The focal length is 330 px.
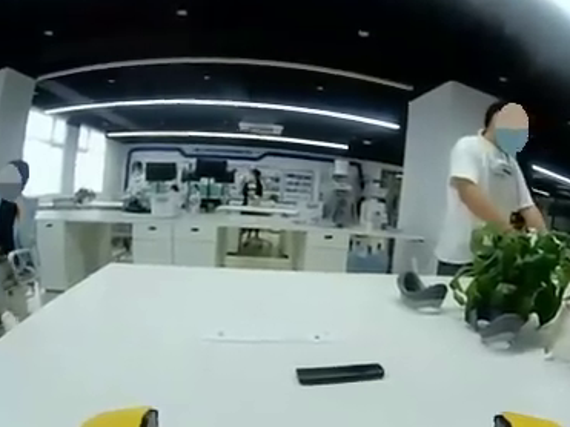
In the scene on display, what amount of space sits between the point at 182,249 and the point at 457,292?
6.419 ft

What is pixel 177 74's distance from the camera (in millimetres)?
2829

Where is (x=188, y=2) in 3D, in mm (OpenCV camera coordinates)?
(-676, -1393, 1740)

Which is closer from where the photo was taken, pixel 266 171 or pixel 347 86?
pixel 347 86

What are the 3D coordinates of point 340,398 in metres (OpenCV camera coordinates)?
(0.075, 0.267, 0.411)

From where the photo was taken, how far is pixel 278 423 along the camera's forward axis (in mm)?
351

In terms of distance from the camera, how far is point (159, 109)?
3.882 meters

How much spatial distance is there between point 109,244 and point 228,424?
2811mm

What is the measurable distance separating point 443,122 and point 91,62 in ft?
10.279

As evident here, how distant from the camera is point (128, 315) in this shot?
2.147 feet

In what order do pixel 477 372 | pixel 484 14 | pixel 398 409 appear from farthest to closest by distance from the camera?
pixel 484 14
pixel 477 372
pixel 398 409

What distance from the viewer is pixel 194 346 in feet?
1.804

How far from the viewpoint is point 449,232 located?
1.407 m

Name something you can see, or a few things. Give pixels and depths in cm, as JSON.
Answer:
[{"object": "black remote", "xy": [340, 372], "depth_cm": 47.7}]

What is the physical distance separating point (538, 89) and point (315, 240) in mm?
2204

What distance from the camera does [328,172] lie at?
469.9 cm

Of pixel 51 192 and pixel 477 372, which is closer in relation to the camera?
pixel 477 372

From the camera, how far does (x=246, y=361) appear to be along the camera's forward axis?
0.513 m
